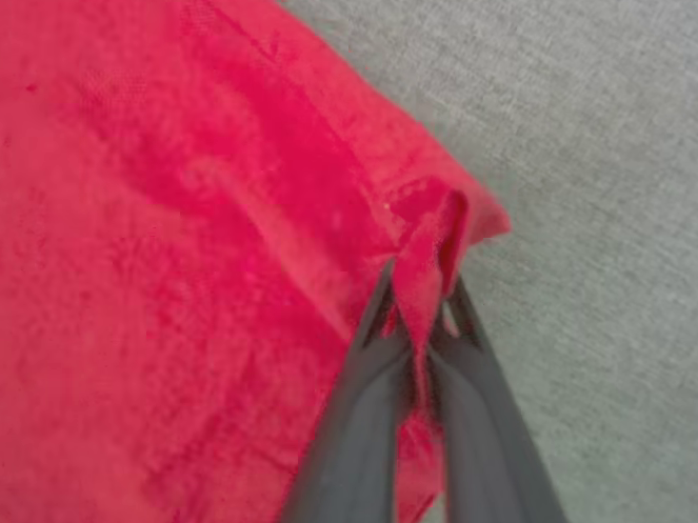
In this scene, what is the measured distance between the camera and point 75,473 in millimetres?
139

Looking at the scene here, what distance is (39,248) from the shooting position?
13.8 cm

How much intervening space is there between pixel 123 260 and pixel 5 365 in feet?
0.132

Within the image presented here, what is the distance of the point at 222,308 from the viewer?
0.442 ft

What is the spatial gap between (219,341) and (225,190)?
38mm

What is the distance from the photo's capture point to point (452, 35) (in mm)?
130

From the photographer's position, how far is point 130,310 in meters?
0.137

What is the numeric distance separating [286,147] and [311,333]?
1.87 inches

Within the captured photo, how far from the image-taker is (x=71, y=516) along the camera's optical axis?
139 mm

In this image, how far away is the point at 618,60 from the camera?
0.128 m

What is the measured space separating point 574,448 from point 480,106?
0.095m

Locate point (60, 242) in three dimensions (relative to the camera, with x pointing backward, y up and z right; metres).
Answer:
(-0.137, 0.005, -0.072)

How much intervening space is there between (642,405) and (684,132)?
0.076 m

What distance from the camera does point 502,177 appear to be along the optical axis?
0.130m

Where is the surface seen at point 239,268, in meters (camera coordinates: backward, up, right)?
(-0.134, -0.002, -0.027)

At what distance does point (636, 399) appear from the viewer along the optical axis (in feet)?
0.431

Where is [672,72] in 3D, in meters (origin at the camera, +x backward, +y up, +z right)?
(-0.127, 0.052, 0.088)

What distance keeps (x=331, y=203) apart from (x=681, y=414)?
111 mm
